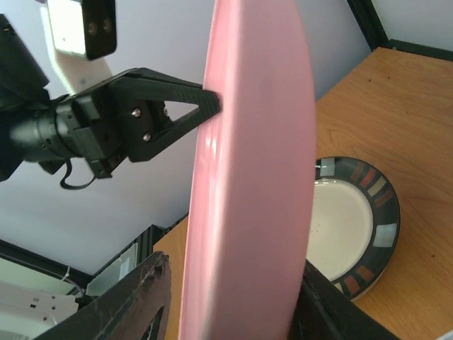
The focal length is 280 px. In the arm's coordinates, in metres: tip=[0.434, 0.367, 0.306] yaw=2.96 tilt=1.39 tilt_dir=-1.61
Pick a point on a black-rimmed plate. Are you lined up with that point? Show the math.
Black-rimmed plate: at (354, 230)
Going straight down, the gripper lands: below the image
Offset right in the image ≈ 0.002 m
Offset up in the image ≈ 0.154 m
Image right, in the arm's axes = (cos(yaw), sin(yaw)) = (cos(2.96), sin(2.96)) = (-0.984, 0.181)
Image up, in the arm's axes = (-sin(yaw), cos(yaw)) = (-0.181, -0.984)
Move = offset right × image right + offset up × image up = 0.002 × (-0.984, 0.181) + 0.154 × (-0.181, -0.984) = (-0.030, -0.151) m
Goal = tip + move = (0.434, 0.367) + (-0.030, -0.151) = (0.404, 0.216) m
Length of the move = √((-0.030)² + (-0.151)²) = 0.154 m
Lined up (within 0.02 m)? 0.154 ≥ 0.02, so no
